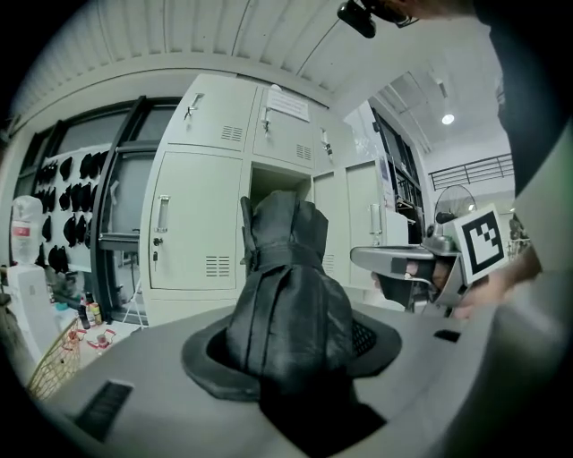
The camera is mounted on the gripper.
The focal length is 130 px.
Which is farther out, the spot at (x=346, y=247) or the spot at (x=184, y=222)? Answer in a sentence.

As for the spot at (x=346, y=247) and the spot at (x=184, y=222), the farther away is the spot at (x=346, y=247).

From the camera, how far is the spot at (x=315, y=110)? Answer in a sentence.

Measured from the camera, the spot at (x=315, y=110) is 57.8 centimeters away.

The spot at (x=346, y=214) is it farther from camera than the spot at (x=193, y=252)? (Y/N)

Y.

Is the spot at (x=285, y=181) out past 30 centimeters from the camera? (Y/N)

Y.

